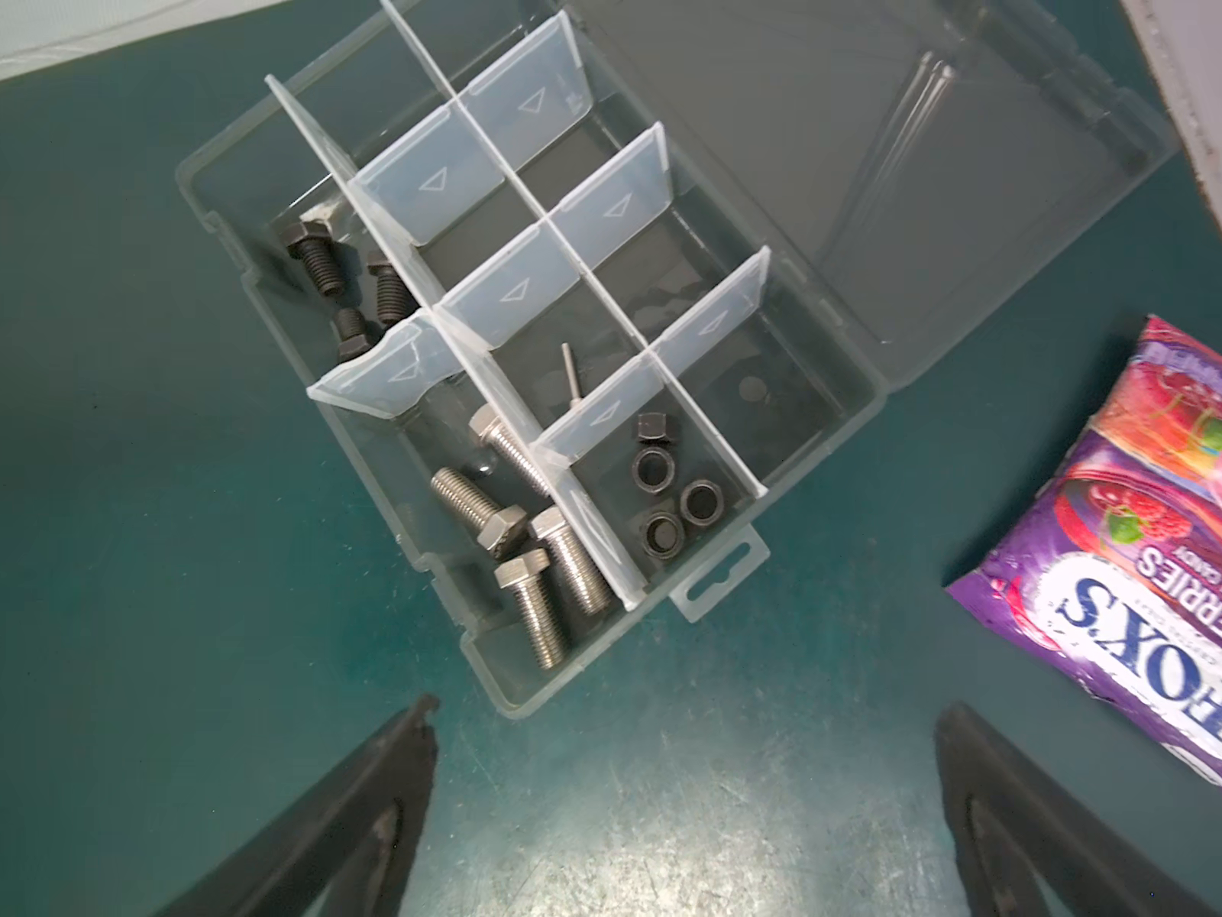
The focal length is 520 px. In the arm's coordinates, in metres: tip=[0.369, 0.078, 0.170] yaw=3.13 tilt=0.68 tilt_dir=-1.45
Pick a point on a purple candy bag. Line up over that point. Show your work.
Purple candy bag: pixel (1211, 573)
Where the gripper would land: (705, 625)
Gap right in the image ≈ 0.207 m
Gap up in the image ≈ 0.022 m
Image right, in the arm's axes = (cos(yaw), sin(yaw)) = (cos(3.13), sin(3.13)) = (-1.000, 0.012)
Image up, in the arm's axes = (-sin(yaw), cos(yaw)) = (-0.012, -1.000)
Move = gap right × image right + gap up × image up = 0.207 × (-1.000, 0.012) + 0.022 × (-0.012, -1.000) = (-0.207, -0.020) m
Goal = tip + move = (0.369, 0.078) + (-0.207, -0.020) = (0.162, 0.058) m
Length of the move = √((-0.207)² + (-0.020)²) = 0.208 m
Lined up before moving (within 0.02 m)? 0.208 ≥ 0.02, so no
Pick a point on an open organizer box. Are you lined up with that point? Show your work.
Open organizer box: pixel (434, 179)
Where the gripper would land: (705, 625)
Gap right in the image ≈ -0.134 m
Gap up in the image ≈ 0.208 m
Image right, in the arm's axes = (cos(yaw), sin(yaw)) = (cos(3.13), sin(3.13)) = (-1.000, 0.012)
Image up, in the arm's axes = (-sin(yaw), cos(yaw)) = (-0.012, -1.000)
Move = gap right × image right + gap up × image up = -0.134 × (-1.000, 0.012) + 0.208 × (-0.012, -1.000) = (0.132, -0.210) m
Goal = tip + move = (0.369, 0.078) + (0.132, -0.210) = (0.501, -0.132) m
Length of the move = √(0.132² + (-0.210)²) = 0.248 m
Lined up (within 0.02 m)? 0.248 ≥ 0.02, so no
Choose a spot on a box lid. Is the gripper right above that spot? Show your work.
Box lid: pixel (839, 118)
Where the gripper would land: (705, 625)
Gap right in the image ≈ 0.078 m
Gap up in the image ≈ 0.253 m
Image right, in the arm's axes = (cos(yaw), sin(yaw)) = (cos(3.13), sin(3.13)) = (-1.000, 0.012)
Image up, in the arm's axes = (-sin(yaw), cos(yaw)) = (-0.012, -1.000)
Move = gap right × image right + gap up × image up = 0.078 × (-1.000, 0.012) + 0.253 × (-0.012, -1.000) = (-0.081, -0.252) m
Goal = tip + move = (0.369, 0.078) + (-0.081, -0.252) = (0.288, -0.174) m
Length of the move = √((-0.081)² + (-0.252)²) = 0.265 m
Lined up (within 0.02 m)? 0.265 ≥ 0.02, so no
